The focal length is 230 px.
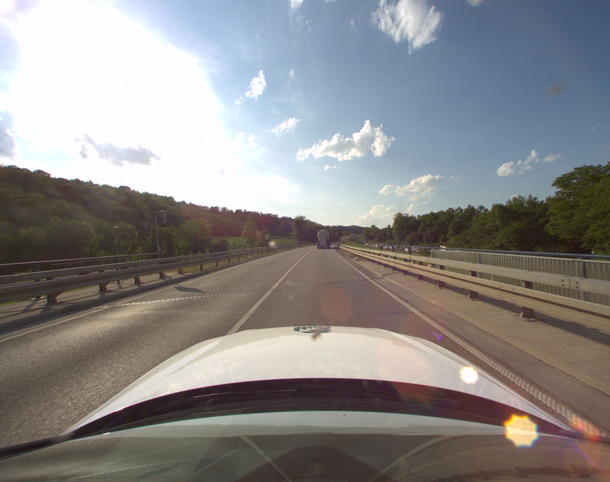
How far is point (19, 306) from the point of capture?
5523mm

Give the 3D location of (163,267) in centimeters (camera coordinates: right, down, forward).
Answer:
(-604, 115, 945)

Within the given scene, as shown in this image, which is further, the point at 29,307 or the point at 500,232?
the point at 500,232

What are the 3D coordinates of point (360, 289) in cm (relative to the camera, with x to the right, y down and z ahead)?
(165, 157, 727)

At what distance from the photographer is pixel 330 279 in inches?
363

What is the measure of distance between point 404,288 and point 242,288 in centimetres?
534

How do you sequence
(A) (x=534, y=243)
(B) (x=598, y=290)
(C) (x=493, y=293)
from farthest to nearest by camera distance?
(A) (x=534, y=243) > (C) (x=493, y=293) > (B) (x=598, y=290)

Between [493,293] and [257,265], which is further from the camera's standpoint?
[257,265]

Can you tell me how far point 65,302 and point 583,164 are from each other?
64.2m

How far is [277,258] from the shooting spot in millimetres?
21457

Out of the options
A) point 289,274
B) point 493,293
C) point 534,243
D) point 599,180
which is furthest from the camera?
point 534,243

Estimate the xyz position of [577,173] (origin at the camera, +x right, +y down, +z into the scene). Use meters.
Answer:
(45.84, -11.16, 39.03)

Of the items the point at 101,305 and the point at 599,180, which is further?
the point at 599,180

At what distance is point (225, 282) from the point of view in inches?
356

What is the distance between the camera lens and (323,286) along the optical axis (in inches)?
313

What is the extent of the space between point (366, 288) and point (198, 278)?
7.43m

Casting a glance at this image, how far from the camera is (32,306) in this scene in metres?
5.51

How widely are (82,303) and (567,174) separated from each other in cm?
6409

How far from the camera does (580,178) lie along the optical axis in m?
39.6

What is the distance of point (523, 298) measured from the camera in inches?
146

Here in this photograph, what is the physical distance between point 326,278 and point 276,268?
4.41m

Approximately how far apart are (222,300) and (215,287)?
2.20 meters

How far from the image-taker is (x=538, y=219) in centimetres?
5636
